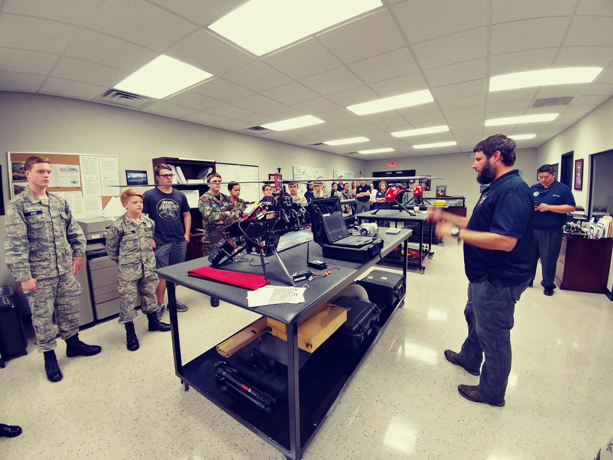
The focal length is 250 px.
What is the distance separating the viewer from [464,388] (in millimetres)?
1657

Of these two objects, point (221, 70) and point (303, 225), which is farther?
point (221, 70)

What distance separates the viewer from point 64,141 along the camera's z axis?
3122 millimetres

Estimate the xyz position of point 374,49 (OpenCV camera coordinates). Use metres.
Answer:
(0.62, -1.65, 2.29)

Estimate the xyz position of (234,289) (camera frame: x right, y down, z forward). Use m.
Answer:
(-0.38, 0.31, 1.32)

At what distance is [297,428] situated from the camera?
45.5 inches

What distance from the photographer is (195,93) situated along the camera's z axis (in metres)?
3.19

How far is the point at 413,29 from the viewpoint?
79.3 inches

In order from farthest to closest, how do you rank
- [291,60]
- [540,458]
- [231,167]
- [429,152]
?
[429,152], [231,167], [291,60], [540,458]

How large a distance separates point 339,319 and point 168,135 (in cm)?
419

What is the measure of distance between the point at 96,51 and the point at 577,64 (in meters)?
4.64

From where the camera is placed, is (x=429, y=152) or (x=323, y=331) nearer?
(x=323, y=331)

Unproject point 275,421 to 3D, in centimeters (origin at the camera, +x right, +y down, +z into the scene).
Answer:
(-17, 102, 133)

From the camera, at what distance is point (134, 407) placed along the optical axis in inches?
63.9

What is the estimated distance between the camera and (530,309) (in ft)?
9.14

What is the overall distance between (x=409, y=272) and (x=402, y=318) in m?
1.63

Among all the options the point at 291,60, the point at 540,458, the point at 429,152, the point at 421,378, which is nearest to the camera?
the point at 540,458

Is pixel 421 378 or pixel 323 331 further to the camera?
pixel 421 378

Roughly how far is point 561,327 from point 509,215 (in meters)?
2.09

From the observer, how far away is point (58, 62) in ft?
7.48

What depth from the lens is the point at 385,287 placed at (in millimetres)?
2524

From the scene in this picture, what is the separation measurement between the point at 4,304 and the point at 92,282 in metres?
0.59

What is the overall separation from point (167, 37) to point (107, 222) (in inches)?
76.4
